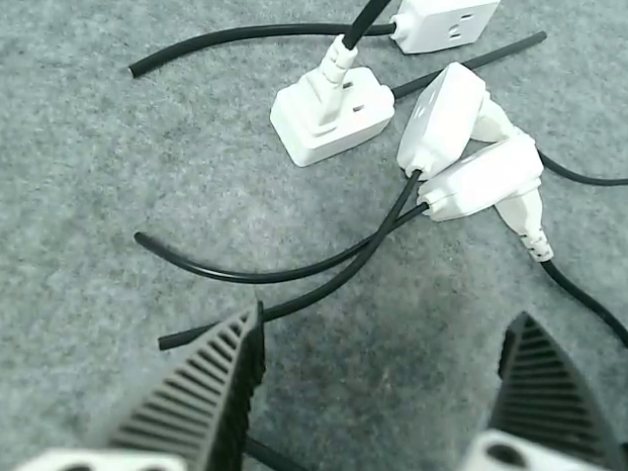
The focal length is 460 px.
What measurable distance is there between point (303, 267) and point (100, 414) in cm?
8.8

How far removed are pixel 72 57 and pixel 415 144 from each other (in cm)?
14.8

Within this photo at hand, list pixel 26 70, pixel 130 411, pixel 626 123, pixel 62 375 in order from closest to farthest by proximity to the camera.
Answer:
pixel 130 411 < pixel 62 375 < pixel 26 70 < pixel 626 123

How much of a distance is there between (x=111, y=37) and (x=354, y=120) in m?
0.110

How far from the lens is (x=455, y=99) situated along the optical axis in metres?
0.200

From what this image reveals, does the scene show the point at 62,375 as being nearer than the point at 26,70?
Yes

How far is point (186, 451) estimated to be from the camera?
0.078m

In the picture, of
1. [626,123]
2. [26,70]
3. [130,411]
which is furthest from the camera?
[626,123]

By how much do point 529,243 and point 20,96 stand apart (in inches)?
8.88

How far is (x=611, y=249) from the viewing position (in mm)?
238

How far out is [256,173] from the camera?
0.639 ft

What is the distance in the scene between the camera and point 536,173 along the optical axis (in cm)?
20.1

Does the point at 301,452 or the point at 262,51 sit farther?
the point at 262,51

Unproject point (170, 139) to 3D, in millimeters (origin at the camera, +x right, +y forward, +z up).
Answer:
(-59, 189, 39)

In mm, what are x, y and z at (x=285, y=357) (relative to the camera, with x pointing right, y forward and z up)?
(-11, 175, -47)

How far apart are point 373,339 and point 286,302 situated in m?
0.040

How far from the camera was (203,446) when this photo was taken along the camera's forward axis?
0.078 meters

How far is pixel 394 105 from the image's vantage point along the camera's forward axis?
0.229 metres

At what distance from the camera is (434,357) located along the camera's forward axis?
0.192m

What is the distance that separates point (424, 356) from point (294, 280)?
0.207 ft

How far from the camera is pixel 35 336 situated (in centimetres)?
15.5

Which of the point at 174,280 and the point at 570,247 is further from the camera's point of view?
the point at 570,247

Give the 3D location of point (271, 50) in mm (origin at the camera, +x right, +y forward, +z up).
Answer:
(-20, 218, 88)
